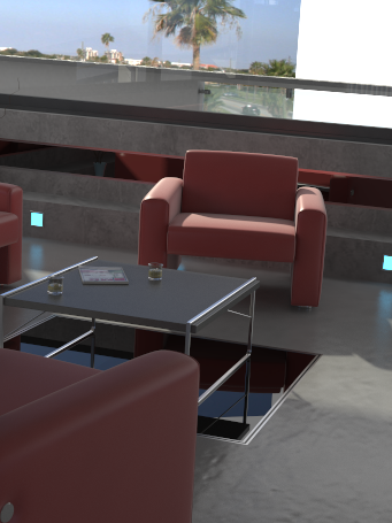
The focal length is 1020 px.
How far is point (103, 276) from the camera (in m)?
5.271
